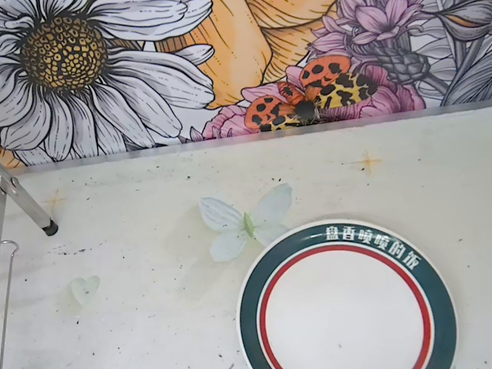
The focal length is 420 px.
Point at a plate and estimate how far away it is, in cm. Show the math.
Position in the image: (347, 326)
Endpoints: (237, 324), (456, 324)
Size in pixels = 456 - 237 = 219 px
True size ≈ 17.9 cm
Distance = focal length * true size / size in pixels = 420 * 17.9 / 219 = 34.3 cm
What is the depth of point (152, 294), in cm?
43.6
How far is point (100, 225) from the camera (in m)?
0.496
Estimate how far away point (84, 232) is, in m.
0.496
